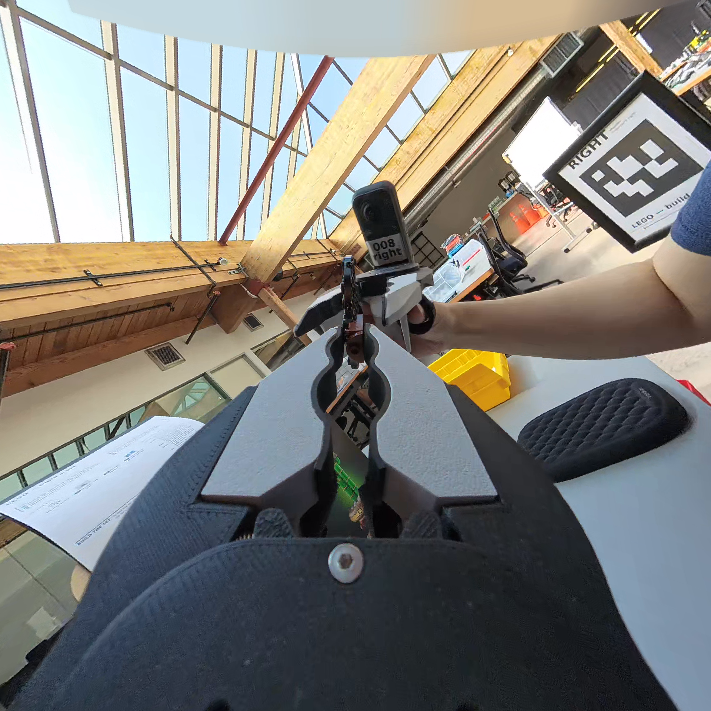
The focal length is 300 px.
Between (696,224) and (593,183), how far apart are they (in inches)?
23.56

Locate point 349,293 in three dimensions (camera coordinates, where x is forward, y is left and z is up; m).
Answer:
(0.145, 0.003, 0.030)

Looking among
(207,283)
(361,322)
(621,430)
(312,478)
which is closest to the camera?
(312,478)

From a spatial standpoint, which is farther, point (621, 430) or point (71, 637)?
point (621, 430)

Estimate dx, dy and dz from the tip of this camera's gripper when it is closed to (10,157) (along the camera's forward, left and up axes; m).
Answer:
(2.673, 3.267, 1.860)

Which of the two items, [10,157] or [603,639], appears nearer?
[603,639]

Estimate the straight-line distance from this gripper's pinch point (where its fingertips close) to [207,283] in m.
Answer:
4.903

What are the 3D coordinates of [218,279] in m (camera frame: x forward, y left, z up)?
(4.628, 2.129, 1.175)

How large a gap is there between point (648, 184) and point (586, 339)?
24.14 inches

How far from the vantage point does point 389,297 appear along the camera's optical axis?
0.206m

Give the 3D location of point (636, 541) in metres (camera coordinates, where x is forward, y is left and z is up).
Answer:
(0.266, -0.251, -0.166)

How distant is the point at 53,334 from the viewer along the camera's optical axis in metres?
3.378

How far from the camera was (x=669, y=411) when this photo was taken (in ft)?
1.056

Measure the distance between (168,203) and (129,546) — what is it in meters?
5.596

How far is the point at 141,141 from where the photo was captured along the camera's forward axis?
3805 millimetres

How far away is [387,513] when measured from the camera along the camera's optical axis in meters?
0.425

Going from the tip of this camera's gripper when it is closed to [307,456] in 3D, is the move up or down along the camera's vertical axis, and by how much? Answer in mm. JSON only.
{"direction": "down", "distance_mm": 39}

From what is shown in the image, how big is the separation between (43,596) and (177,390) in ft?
8.313

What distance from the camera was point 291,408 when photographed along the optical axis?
0.087 m

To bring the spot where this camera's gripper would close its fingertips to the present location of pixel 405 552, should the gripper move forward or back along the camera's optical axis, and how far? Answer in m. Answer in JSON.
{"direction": "back", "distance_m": 0.101}

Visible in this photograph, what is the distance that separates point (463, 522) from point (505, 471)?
1.7 centimetres

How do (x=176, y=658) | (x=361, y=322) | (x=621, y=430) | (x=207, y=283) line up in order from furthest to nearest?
(x=207, y=283), (x=621, y=430), (x=361, y=322), (x=176, y=658)

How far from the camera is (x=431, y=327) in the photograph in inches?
12.59

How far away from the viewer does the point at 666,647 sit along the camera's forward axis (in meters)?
0.206

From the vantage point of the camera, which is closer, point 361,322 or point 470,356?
point 361,322

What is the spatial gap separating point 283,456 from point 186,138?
228.82 inches

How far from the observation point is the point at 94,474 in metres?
0.526
